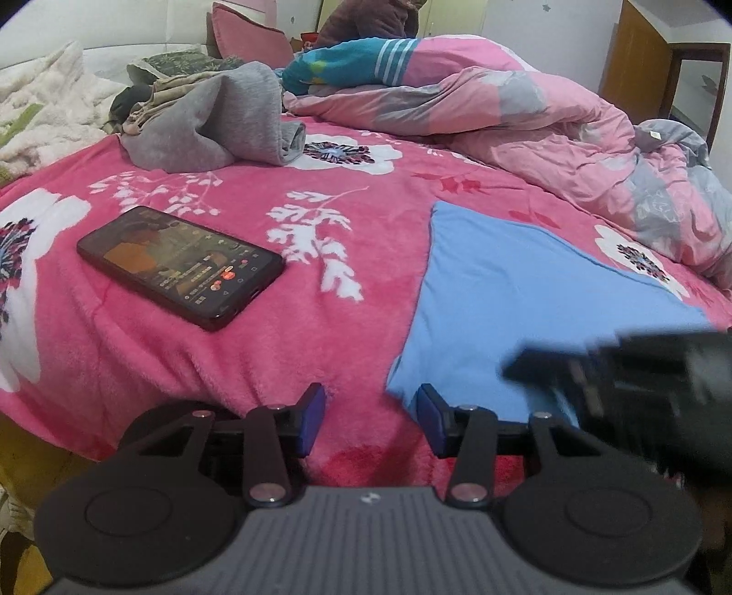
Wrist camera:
How far is the bunched pink duvet seen at column 549, row 124 from where the picture was taken? Report lengths in inches. Write numbers in words.
Answer:
Twenty-seven inches.
Quick one: depth of the spot at column 276, row 241? Report lengths in inches. Write numbers in words.
Answer:
Ten inches.
What depth does the camera see the light blue garment seen at column 526, row 293 at? Report lengths in inches. Write numbers in words.
Answer:
Ten inches.
camera to the pink flowered blanket seen at column 275, row 321 distance pls
Report lengths in inches. Write numbers in words.
Answer:
Seven inches.
I'd like the distance from the camera to the spot at column 635, row 140. Report lengths in inches. Write numbers in words.
Answer:
Twenty-eight inches.
